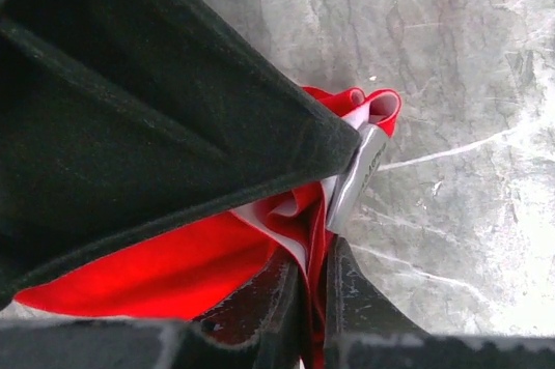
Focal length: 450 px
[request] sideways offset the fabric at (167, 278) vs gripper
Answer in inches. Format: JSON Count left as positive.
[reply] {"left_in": 2.3}
